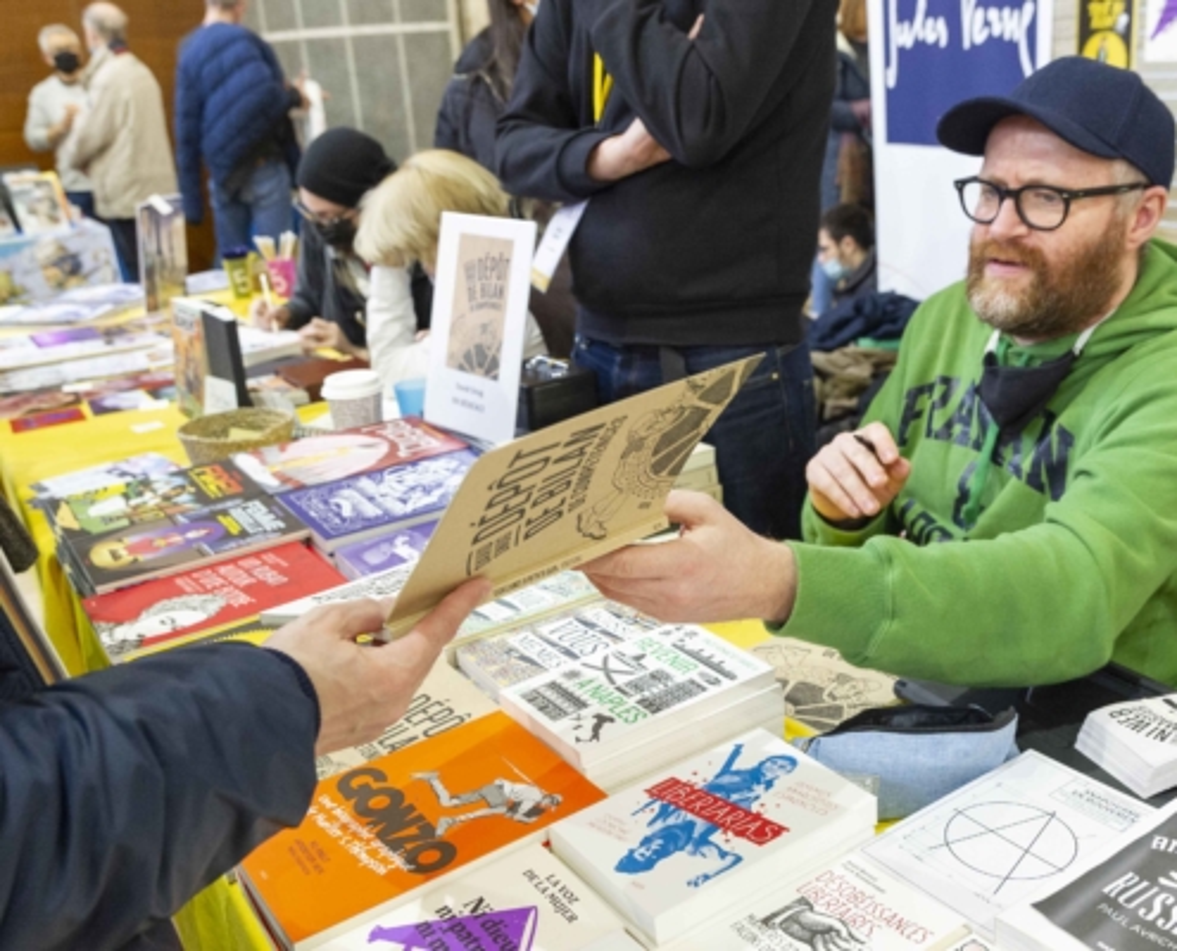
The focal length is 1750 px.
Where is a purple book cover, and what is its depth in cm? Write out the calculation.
Location: (379, 495)
Edges: (298, 517), (476, 457)
Size in the image = √((476 - 298)² + (517 - 457)²) = 188 px
Actual size ≈ 17.6 cm
Distance from the camera = focal length × actual size / size in the image = 1750 × 17.6 / 188 = 163.8 cm
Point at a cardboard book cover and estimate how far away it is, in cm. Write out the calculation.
Location: (567, 490)
Edges: (391, 614), (757, 362)
Size in the image = √((757 - 391)² + (614 - 362)²) = 444 px
Actual size ≈ 27.4 cm
Distance from the camera = focal length × actual size / size in the image = 1750 × 27.4 / 444 = 108.0 cm
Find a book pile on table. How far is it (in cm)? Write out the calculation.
Location: (647, 702)
Edges: (519, 721), (776, 683)
Size in the image = √((776 - 519)² + (721 - 683)²) = 260 px
Actual size ≈ 18.0 cm
Distance from the camera = focal length × actual size / size in the image = 1750 × 18.0 / 260 = 121.2 cm
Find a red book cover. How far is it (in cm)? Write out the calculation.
Location: (208, 597)
Edges: (96, 628), (329, 564)
Size in the image = √((329 - 96)² + (628 - 564)²) = 242 px
Actual size ≈ 20.1 cm
Distance from the camera = focal length × actual size / size in the image = 1750 × 20.1 / 242 = 145.4 cm
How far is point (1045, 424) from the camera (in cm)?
141.4
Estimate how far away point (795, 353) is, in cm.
175.1
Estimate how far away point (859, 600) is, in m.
1.20
